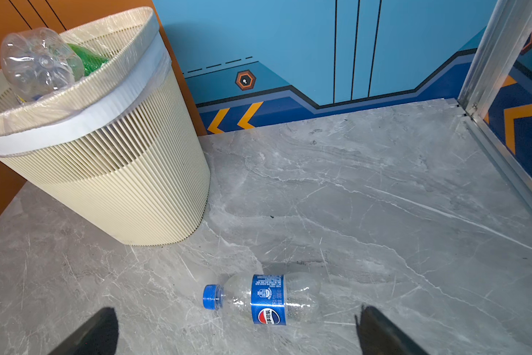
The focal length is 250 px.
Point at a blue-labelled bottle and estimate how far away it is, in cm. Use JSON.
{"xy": [263, 298], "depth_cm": 30.5}
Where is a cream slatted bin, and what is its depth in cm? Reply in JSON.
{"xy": [103, 142], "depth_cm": 28.0}
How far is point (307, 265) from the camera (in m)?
0.373
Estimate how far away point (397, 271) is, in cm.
33.7
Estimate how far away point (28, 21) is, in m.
0.500
